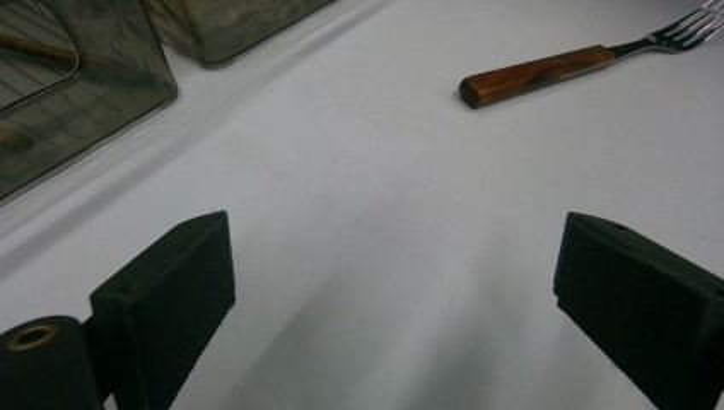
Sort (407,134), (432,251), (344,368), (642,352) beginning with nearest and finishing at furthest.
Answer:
(642,352) → (344,368) → (432,251) → (407,134)

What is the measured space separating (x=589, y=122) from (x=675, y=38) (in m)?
0.11

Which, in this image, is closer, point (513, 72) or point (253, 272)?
point (253, 272)

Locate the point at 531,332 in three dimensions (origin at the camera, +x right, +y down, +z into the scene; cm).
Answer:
(5.6, 4.2, 12.2)

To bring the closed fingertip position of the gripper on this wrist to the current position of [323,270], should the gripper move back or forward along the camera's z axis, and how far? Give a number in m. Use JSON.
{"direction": "forward", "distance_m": 0.019}

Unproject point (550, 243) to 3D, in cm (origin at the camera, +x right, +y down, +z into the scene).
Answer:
(7.3, 1.5, 14.3)

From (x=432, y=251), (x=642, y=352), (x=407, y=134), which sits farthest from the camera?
(x=407, y=134)

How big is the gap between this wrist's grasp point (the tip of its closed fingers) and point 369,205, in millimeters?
38

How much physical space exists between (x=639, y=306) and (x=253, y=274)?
109 millimetres

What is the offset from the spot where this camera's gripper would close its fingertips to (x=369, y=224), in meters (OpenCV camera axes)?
(-0.007, 0.000, 0.032)

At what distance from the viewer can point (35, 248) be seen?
13.4cm

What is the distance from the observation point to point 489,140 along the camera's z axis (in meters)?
0.18

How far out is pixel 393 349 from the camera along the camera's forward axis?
0.384 ft

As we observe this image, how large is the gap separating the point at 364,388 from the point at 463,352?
0.03m

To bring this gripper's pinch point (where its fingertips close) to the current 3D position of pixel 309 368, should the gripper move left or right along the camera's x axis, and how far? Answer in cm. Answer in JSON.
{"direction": "left", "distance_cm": 2.5}

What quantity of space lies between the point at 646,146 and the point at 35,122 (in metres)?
0.27

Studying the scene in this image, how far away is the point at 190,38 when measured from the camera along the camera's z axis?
0.19 metres

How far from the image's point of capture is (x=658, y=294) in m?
0.06

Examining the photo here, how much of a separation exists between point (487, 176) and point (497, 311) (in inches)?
2.43

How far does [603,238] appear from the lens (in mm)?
75

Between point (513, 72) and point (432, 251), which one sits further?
point (513, 72)

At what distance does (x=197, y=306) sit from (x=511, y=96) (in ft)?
0.60

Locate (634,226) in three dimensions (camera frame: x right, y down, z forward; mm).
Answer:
(111, 9, 149)

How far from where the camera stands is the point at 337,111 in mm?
185

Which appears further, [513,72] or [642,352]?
[513,72]

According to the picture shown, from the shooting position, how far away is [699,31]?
24.3cm

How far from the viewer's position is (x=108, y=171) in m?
0.16
